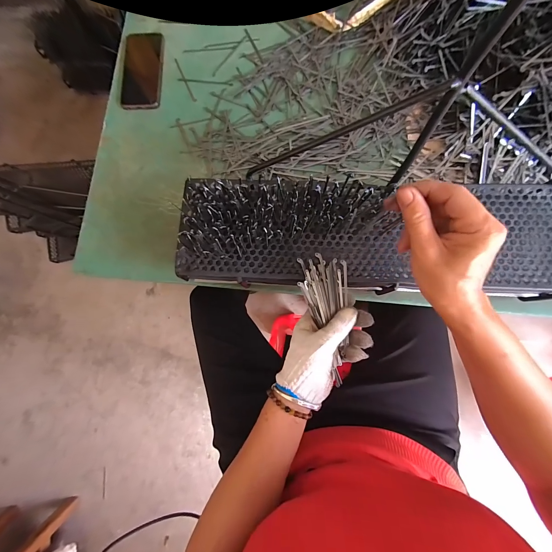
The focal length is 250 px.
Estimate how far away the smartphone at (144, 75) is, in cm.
50.3
